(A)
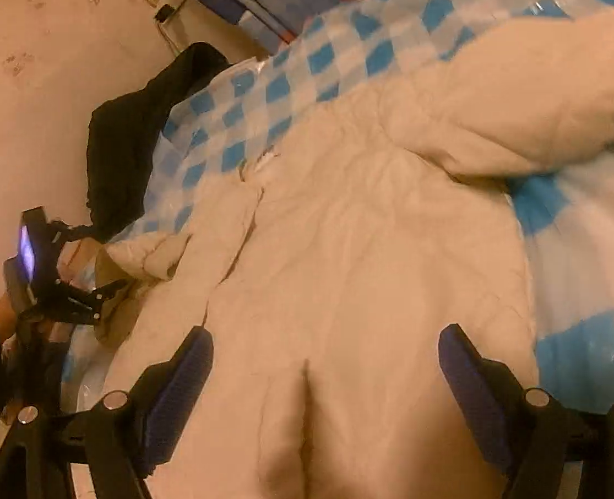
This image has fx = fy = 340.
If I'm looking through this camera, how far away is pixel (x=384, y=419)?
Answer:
13.1 cm.
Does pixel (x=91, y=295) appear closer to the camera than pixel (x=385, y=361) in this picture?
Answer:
No.
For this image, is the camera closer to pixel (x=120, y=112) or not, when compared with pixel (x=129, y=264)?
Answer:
No.
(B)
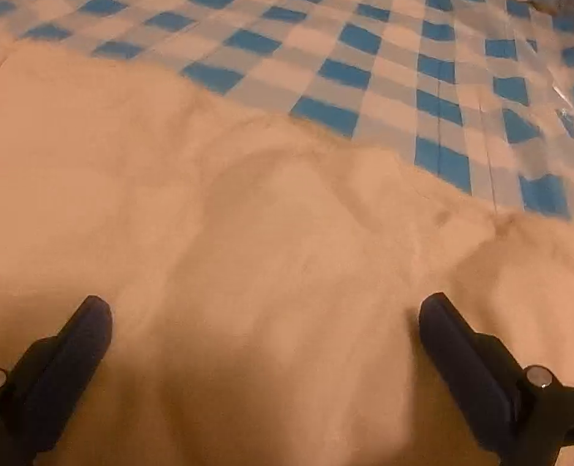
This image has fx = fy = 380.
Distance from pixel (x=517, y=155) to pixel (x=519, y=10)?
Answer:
47.2 cm.
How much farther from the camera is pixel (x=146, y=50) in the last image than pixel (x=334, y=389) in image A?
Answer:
18.0 cm.
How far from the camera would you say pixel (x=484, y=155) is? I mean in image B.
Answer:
32.5 cm.
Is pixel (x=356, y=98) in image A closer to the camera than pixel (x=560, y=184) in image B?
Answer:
No.
